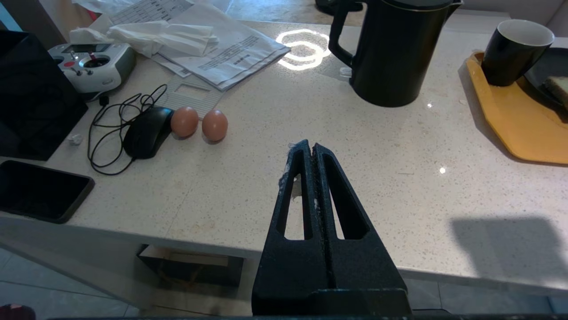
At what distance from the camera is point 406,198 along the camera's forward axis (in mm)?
431

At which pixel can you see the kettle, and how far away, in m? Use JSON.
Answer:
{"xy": [394, 49], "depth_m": 0.471}

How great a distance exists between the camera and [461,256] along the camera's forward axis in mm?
377

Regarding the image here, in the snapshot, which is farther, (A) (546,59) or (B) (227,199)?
(A) (546,59)

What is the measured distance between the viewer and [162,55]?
66.2 cm

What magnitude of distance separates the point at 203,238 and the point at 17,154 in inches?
15.00

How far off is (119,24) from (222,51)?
0.241m

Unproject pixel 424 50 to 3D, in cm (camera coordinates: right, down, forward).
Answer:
(23.1, -18.7, 47.1)

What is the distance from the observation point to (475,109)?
542mm

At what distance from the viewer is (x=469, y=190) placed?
1.433 ft

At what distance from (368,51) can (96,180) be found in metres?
0.512

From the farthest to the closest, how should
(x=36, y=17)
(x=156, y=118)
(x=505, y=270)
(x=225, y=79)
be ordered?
(x=36, y=17)
(x=225, y=79)
(x=156, y=118)
(x=505, y=270)

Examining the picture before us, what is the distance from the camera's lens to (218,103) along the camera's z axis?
0.568 meters

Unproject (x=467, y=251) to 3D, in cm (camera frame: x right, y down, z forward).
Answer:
(24.4, 11.6, 38.1)

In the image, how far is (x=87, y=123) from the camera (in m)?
0.547

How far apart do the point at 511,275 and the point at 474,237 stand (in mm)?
58

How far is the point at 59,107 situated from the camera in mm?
506

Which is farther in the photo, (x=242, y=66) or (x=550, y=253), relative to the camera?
(x=242, y=66)
